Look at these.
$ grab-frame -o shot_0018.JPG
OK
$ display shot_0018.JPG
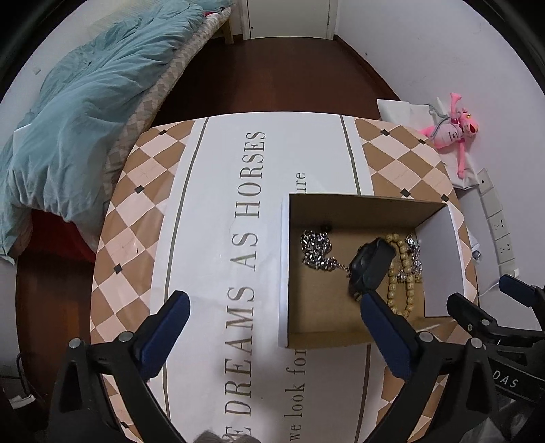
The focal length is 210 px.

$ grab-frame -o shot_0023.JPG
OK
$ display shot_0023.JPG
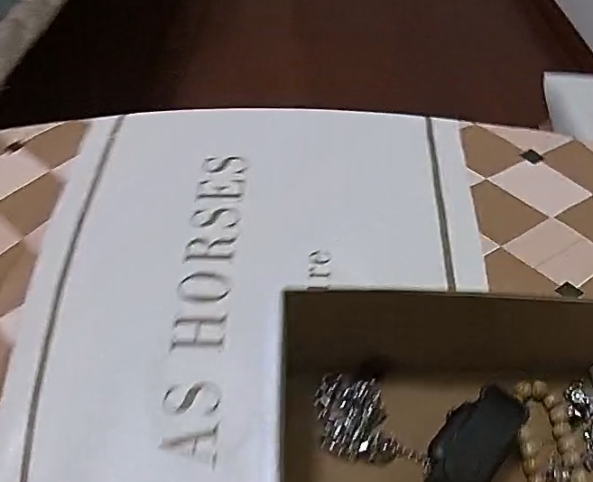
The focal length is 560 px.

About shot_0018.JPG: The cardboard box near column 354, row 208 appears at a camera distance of 18 centimetres.
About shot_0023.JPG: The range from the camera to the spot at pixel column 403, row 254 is 32 centimetres.
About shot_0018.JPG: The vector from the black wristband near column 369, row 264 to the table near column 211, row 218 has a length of 18 centimetres.
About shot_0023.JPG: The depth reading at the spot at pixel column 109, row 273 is 31 centimetres.
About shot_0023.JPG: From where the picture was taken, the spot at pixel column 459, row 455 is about 19 centimetres away.
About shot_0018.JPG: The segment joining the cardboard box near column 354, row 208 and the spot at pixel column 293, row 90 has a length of 117 centimetres.
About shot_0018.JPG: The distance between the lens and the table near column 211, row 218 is 24 centimetres.
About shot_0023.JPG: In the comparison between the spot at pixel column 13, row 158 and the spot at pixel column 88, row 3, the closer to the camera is the spot at pixel column 13, row 158.
